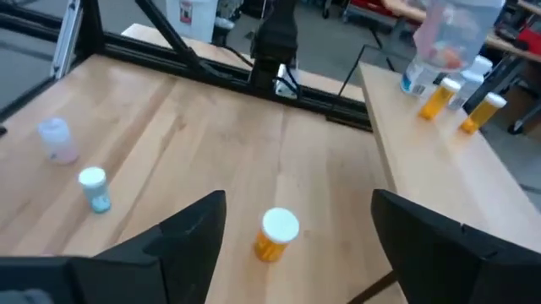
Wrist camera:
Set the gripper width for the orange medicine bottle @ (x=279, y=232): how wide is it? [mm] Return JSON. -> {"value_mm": 38}
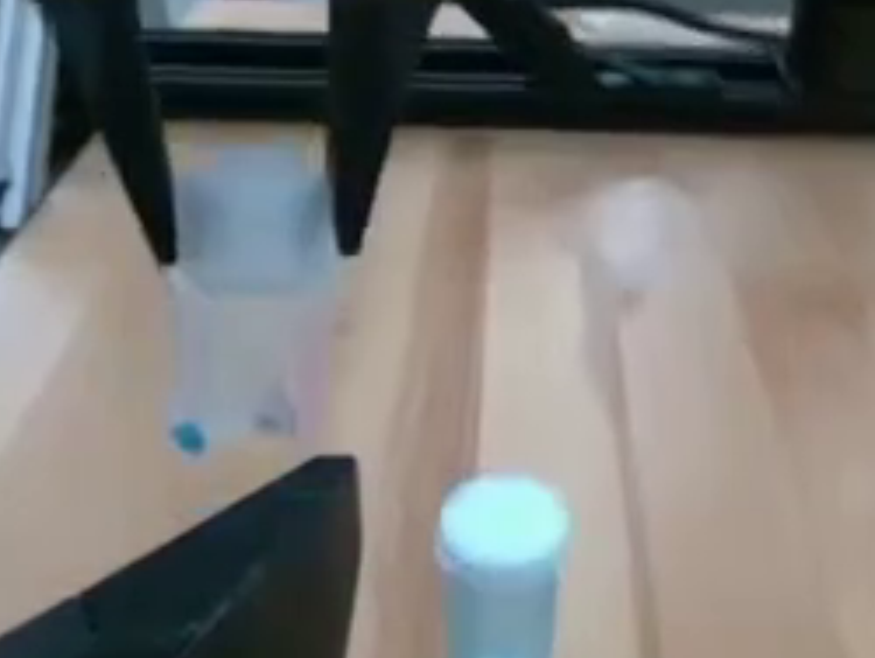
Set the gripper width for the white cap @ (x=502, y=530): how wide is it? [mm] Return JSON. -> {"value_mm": 25}
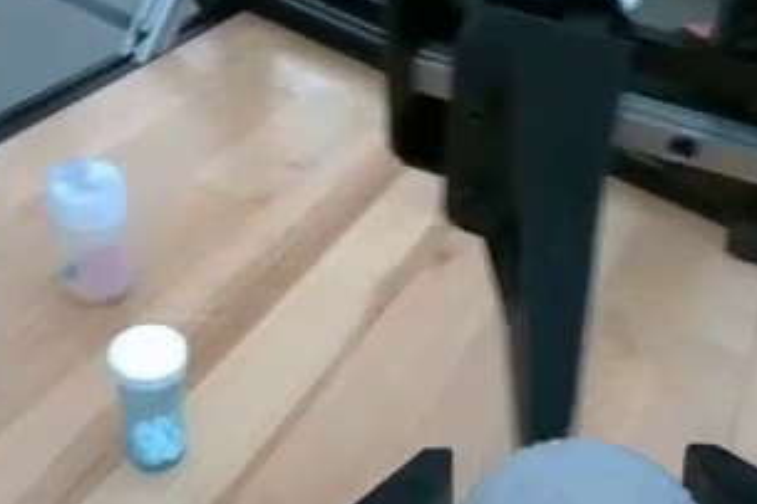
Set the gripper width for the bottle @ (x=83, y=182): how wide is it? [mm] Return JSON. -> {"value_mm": 28}
